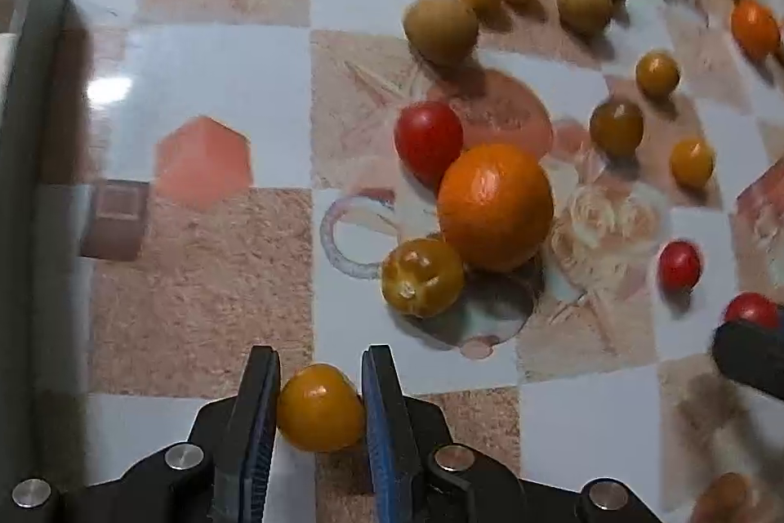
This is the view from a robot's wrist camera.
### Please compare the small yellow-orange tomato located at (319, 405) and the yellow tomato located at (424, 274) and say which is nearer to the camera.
The small yellow-orange tomato

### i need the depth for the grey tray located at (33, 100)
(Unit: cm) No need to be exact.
~14 cm

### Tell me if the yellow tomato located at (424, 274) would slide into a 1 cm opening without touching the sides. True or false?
False

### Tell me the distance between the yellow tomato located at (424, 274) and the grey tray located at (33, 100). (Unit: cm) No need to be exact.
~13 cm

